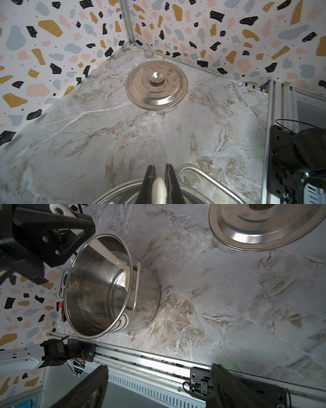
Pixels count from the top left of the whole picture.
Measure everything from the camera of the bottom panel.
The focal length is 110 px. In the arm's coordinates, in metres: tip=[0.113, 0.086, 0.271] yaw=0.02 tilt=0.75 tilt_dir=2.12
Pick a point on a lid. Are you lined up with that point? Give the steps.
Lid: pixel (246, 237)
Going straight down, the gripper lands at: (200, 339)
Error right in the picture ≈ 0.132 m
Error up in the picture ≈ 0.253 m
Picture right, in the arm's axes = (cos(yaw), sin(yaw)) = (cos(0.02), sin(0.02)) = (1.000, 0.020)
Picture up, in the arm's axes = (-sin(yaw), cos(yaw)) = (-0.020, 1.000)
Move = error right * picture right + error up * picture up = 0.132 * (1.000, 0.020) + 0.253 * (-0.020, 1.000) = (0.127, 0.256) m
New position = tip + move = (0.113, 0.086) + (0.127, 0.256) = (0.240, 0.342) m
Length of the move = sqrt(0.127^2 + 0.256^2) = 0.286 m
Lined up (within 0.02 m)? 0.286 >= 0.02, so no
